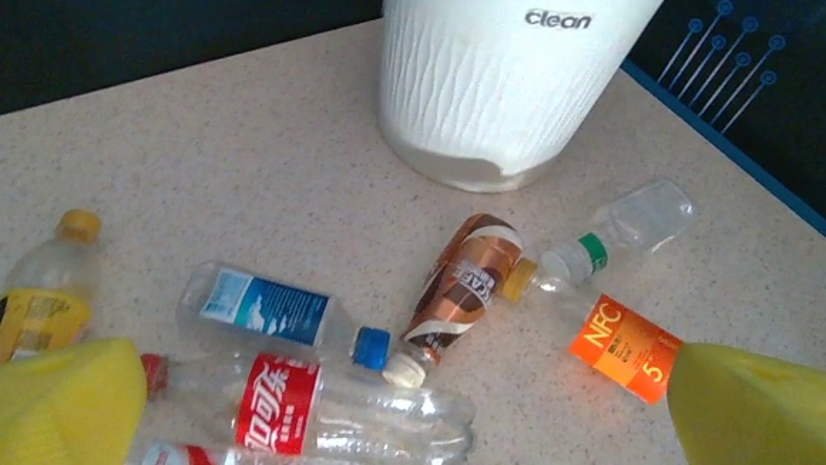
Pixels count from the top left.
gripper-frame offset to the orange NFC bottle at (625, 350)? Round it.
Right by 18 centimetres; down by 25 centimetres; forward by 26 centimetres

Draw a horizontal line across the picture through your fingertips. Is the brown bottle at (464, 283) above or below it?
Above

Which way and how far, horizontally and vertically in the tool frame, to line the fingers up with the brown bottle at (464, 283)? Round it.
Right by 5 centimetres; down by 22 centimetres

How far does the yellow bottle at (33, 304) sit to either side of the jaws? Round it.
Left by 26 centimetres

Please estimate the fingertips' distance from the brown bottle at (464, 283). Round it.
Approx. 37 centimetres

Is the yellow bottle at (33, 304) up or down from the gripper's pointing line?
Down

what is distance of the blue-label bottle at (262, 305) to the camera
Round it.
Approx. 42 centimetres

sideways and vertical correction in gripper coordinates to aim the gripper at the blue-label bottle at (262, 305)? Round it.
Left by 11 centimetres; down by 21 centimetres

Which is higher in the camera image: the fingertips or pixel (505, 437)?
The fingertips

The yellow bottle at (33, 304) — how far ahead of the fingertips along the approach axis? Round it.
Approx. 23 centimetres

